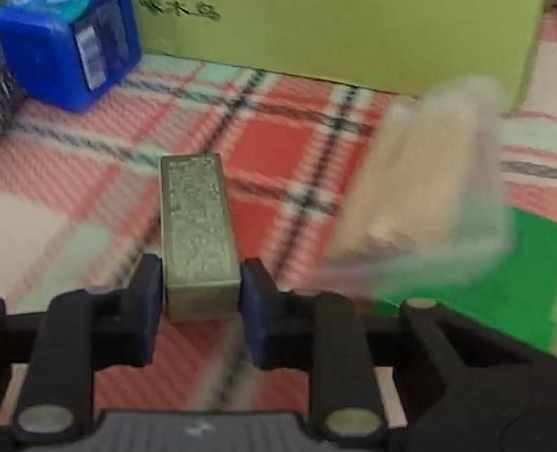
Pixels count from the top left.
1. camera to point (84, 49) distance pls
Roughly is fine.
roughly 0.22 metres
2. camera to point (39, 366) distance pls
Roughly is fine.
roughly 0.07 metres
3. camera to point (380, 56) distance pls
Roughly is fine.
roughly 0.24 metres
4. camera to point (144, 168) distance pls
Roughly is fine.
roughly 0.22 metres
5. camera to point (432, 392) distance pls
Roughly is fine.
roughly 0.08 metres
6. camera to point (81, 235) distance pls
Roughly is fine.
roughly 0.19 metres
